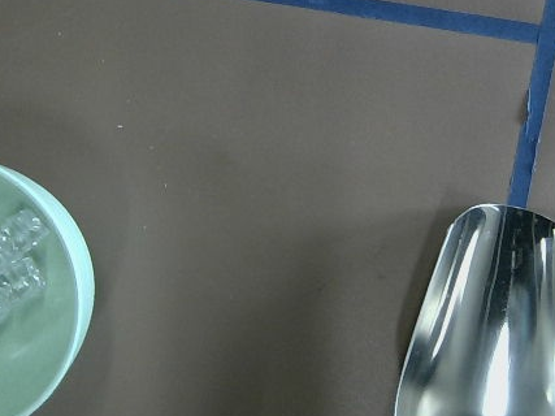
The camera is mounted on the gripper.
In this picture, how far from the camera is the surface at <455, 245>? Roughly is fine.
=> 30 cm
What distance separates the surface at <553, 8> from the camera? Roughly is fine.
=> 29 cm
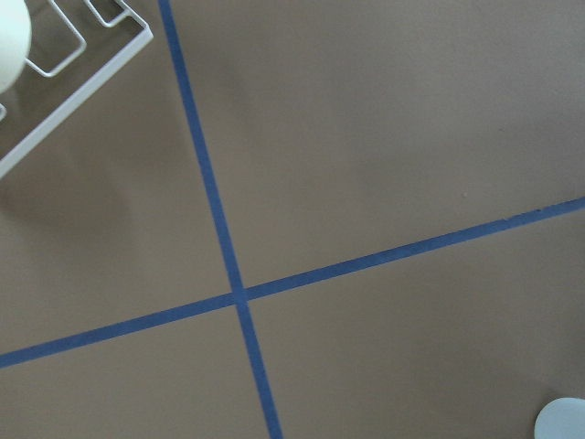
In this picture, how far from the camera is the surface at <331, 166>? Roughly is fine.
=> 36 cm
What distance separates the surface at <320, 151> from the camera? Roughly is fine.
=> 36 cm
